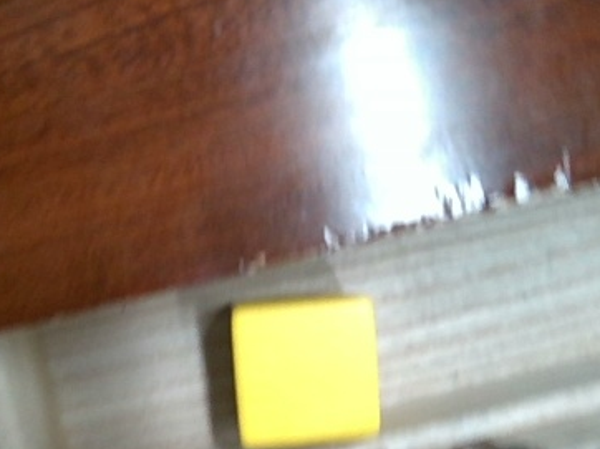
[INFO] the yellow block width (real): 5 centimetres
[INFO] depth to the yellow block: 22 centimetres
